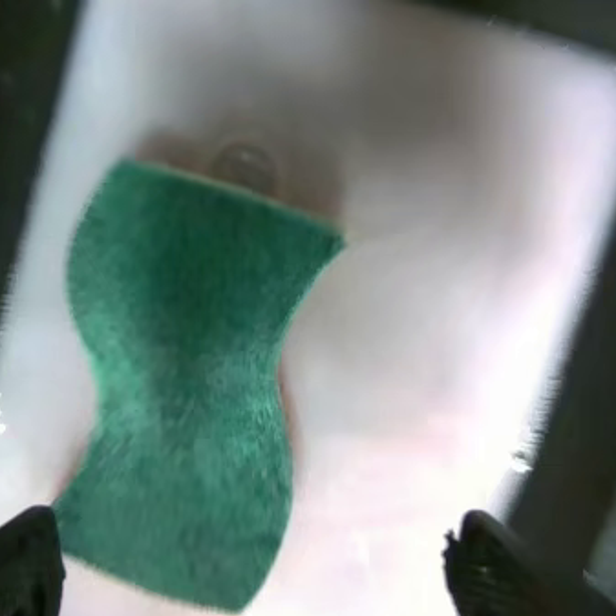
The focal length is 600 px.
what's the in-plane offset to the green sponge at (198, 258) from the tool tip's line
(A) left: 14 millimeters, then down: 21 millimeters
(B) left: 14 millimeters, then up: 21 millimeters
-> (B) left: 14 millimeters, then up: 21 millimeters
Please tell me the depth of the green sponge at (198, 258) as seen from the camera.
(A) 71 millimeters
(B) 154 millimeters
-> (B) 154 millimeters
